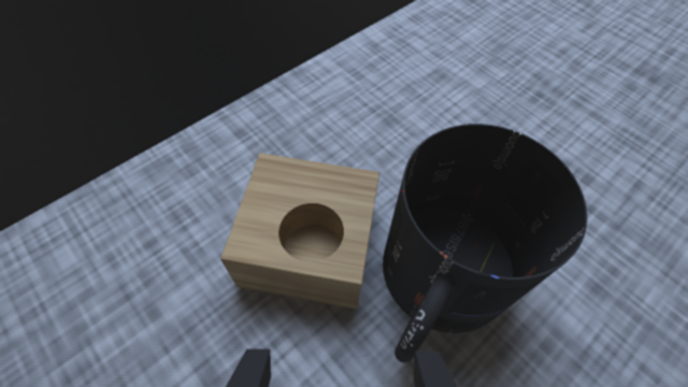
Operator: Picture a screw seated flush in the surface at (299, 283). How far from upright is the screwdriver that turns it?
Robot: around 90°
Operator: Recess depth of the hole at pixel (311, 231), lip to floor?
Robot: around 31 millimeters
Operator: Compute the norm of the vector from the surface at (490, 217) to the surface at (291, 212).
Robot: around 148 millimeters
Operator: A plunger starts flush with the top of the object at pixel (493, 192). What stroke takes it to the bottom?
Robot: around 97 millimeters
